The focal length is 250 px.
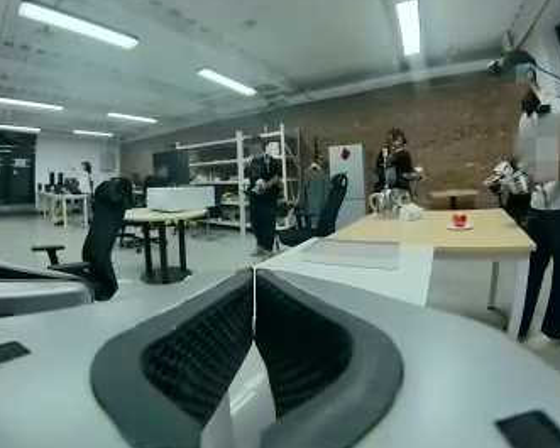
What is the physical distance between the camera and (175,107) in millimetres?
4975

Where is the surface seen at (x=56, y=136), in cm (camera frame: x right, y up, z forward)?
(-515.6, 169.4, 440.4)

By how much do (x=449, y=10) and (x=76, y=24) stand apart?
12.849 feet

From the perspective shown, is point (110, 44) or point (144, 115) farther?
point (144, 115)

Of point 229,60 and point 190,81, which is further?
point 190,81

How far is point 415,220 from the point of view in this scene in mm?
1667

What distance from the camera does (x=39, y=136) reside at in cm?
414.6

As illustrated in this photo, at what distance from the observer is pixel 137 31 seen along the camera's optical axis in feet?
6.859

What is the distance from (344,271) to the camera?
36.17 inches

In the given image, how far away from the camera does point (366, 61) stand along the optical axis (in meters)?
3.448

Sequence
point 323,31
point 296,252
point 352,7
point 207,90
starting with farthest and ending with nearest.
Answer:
1. point 207,90
2. point 323,31
3. point 352,7
4. point 296,252

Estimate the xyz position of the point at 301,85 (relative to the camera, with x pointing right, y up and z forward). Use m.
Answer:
(0.469, 2.642, 4.428)

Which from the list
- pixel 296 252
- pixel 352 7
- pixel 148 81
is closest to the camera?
pixel 296 252

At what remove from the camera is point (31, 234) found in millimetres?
3737

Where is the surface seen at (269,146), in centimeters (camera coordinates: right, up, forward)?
(-17.3, 137.4, 440.4)

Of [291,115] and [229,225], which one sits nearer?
[291,115]

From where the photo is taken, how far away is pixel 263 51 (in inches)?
117.24

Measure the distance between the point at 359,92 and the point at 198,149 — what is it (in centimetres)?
380.5

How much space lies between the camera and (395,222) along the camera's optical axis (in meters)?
1.678

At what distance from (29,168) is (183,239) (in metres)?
5.264

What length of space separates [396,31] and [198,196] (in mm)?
3223

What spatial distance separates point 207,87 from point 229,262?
3257mm

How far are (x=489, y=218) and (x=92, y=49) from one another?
4.474 meters
